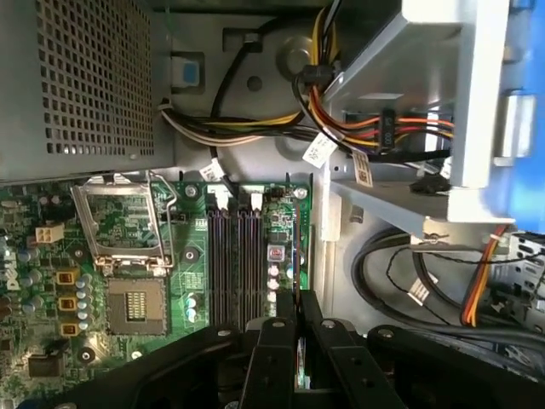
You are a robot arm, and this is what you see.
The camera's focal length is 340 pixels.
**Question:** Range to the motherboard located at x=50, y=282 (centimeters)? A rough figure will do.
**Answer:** It's roughly 23 cm from the lens.

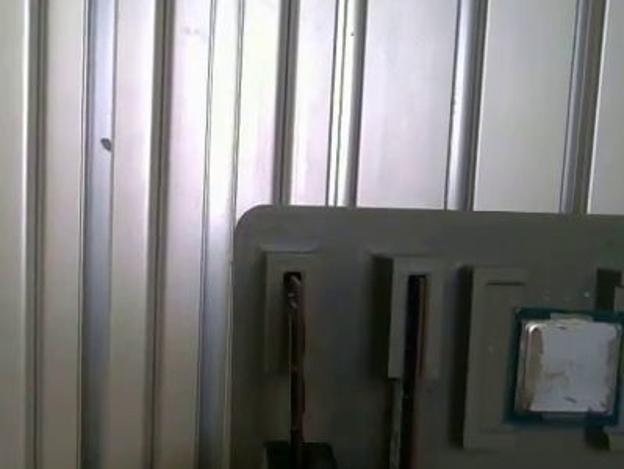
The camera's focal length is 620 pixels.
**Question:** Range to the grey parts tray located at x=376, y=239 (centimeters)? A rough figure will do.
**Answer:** It's roughly 20 cm from the lens.

